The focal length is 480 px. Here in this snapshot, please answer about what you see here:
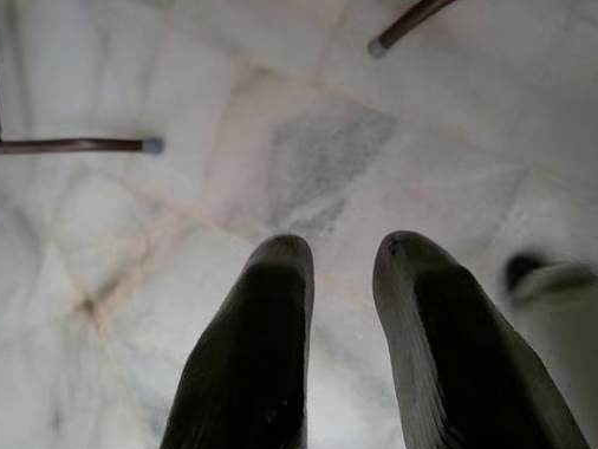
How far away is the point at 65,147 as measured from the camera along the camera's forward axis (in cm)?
74.8

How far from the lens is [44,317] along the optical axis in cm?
87.8

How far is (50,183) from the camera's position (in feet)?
2.853

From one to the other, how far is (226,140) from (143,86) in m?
0.190

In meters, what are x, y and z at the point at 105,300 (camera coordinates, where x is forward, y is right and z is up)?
(0.834, -0.329, -0.130)

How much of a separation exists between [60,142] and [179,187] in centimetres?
18.8

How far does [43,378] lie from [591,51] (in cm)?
100.2

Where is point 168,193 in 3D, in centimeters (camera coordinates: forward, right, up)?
(79.1, -21.2, 5.1)

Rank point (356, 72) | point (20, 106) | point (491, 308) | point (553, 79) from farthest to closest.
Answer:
point (20, 106), point (356, 72), point (553, 79), point (491, 308)

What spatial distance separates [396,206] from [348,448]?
35.2 centimetres

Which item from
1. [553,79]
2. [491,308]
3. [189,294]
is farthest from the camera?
[189,294]

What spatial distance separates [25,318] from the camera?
35.06 inches

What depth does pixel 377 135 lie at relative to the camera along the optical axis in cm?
67.0

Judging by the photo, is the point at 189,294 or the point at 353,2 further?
the point at 189,294

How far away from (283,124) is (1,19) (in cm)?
60.2

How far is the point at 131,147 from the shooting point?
770 mm

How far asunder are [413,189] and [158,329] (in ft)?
1.522

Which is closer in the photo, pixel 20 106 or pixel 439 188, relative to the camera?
pixel 439 188

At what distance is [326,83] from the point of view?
2.284ft

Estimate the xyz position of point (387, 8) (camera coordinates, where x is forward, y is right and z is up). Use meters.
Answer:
(0.666, 0.123, 0.300)

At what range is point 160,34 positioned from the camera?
2.673 ft

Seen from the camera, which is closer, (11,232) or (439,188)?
(439,188)

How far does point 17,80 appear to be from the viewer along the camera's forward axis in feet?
2.924
